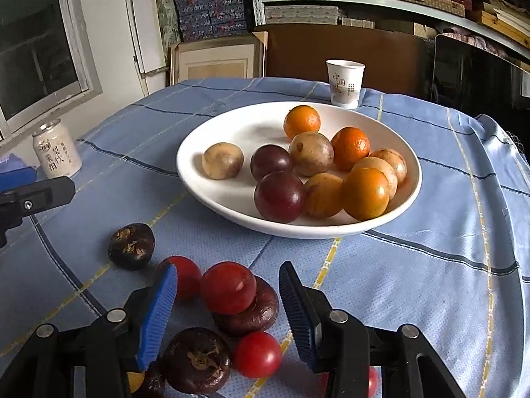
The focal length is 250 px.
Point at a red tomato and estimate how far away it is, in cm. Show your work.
Pixel: (228, 286)
Edges: (200, 288), (256, 288)
Apparent span = 256 - 200 = 56 px
Physical span ≈ 2.9 cm
Depth = focal length * physical span / apparent span = 250 * 2.9 / 56 = 12.9 cm
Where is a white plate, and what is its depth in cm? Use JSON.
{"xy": [253, 126], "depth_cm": 33.7}
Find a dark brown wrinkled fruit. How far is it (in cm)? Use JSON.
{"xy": [196, 364], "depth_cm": 11.6}
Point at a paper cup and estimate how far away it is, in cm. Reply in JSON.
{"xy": [344, 74], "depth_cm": 36.6}
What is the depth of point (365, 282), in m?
0.159
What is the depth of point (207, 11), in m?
1.264
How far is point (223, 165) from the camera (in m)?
0.245
